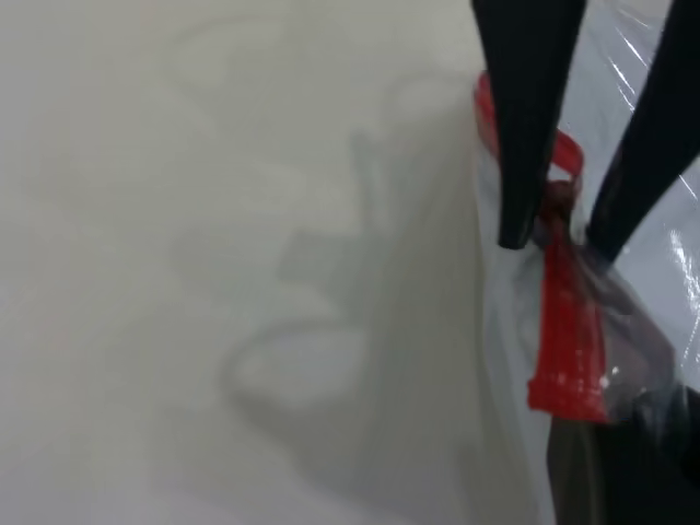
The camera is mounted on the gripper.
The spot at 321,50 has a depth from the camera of 354mm.
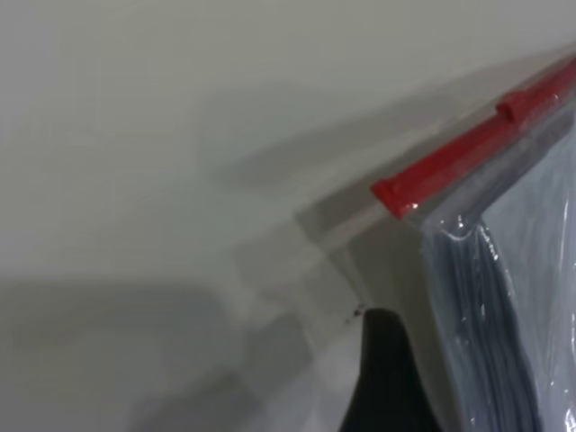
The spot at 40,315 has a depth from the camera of 131mm.
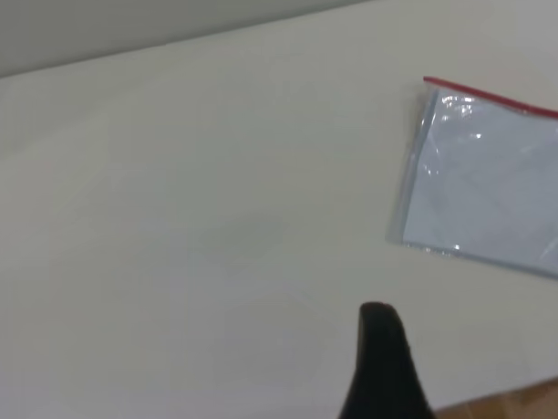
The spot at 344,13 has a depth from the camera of 821mm.
